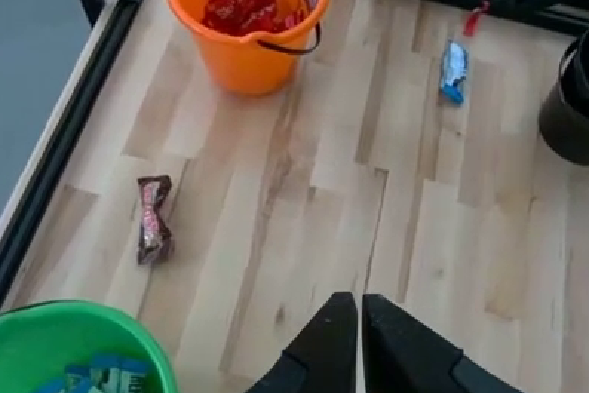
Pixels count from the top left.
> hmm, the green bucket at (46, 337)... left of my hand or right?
Left.
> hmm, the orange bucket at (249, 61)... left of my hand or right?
Left.
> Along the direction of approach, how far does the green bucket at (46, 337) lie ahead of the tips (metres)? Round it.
0.23 m.
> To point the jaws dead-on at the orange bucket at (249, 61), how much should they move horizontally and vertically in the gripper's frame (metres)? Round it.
Left 0.08 m / up 0.05 m.
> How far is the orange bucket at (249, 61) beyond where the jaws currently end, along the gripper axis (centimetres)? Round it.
43 cm.
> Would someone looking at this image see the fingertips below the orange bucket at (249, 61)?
Yes.
